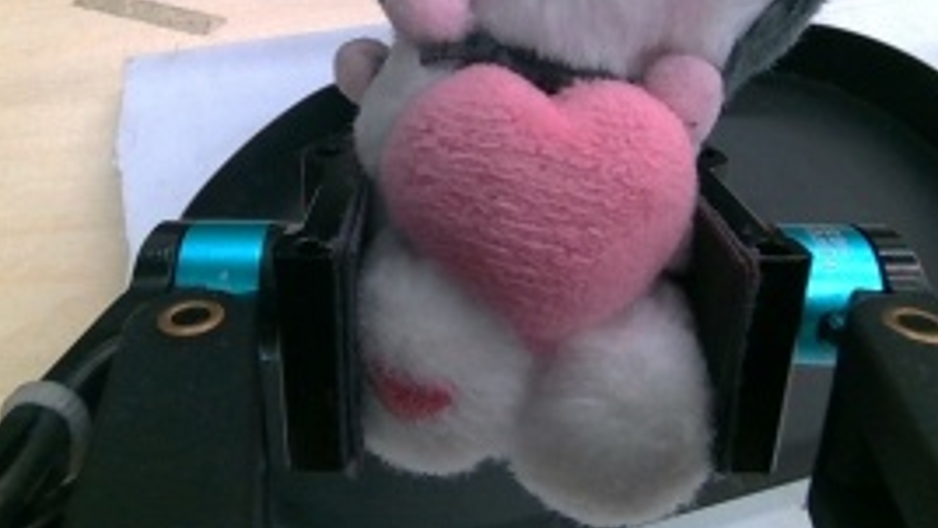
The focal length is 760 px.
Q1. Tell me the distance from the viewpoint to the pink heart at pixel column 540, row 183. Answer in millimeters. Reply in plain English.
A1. The estimated depth of the pink heart at pixel column 540, row 183 from the camera is 77 millimeters.

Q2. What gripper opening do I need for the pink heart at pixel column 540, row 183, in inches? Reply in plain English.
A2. The breadth of the pink heart at pixel column 540, row 183 is about 1.3 inches.

